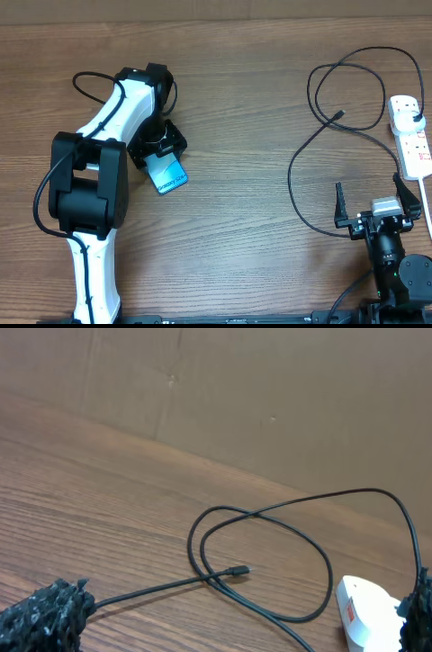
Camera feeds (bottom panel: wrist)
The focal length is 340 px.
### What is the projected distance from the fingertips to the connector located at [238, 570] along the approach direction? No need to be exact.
22 cm

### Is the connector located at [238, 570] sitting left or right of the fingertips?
left

